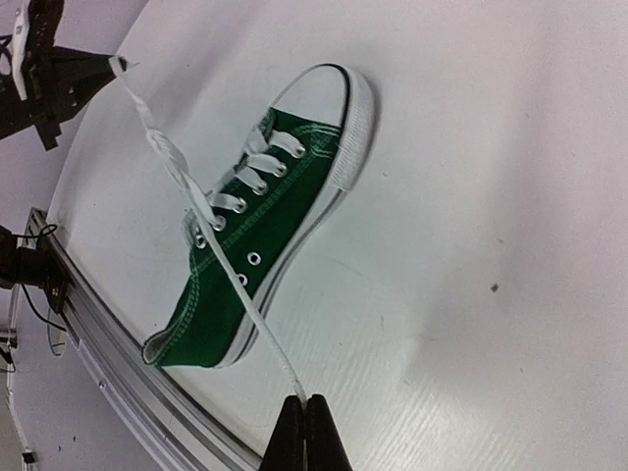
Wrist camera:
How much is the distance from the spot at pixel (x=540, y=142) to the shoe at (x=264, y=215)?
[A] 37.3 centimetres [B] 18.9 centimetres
B
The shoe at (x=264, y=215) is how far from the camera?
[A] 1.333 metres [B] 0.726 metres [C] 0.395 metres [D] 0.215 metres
D
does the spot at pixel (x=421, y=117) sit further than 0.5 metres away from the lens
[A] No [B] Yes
A
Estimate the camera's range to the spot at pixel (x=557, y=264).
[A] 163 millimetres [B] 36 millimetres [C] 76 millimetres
A
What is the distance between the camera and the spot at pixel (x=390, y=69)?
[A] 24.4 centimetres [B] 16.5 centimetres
A
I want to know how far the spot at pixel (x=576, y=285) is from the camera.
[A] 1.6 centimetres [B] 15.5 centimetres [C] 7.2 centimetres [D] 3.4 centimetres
B
